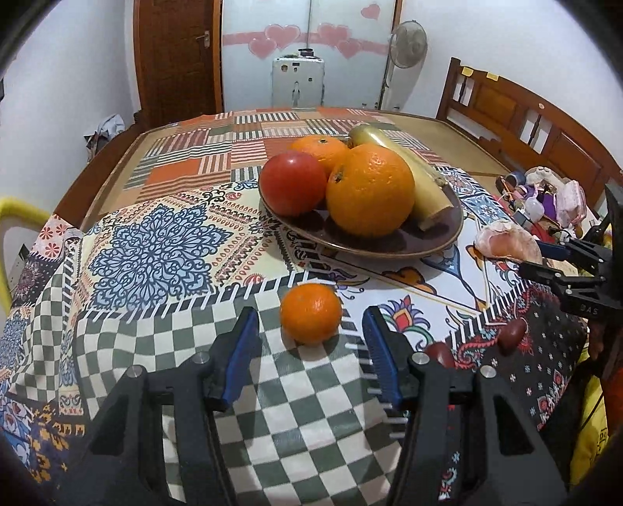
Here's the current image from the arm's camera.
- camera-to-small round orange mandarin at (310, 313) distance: 4.6 inches
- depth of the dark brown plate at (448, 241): 6.5 inches
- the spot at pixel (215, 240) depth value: 7.4 inches
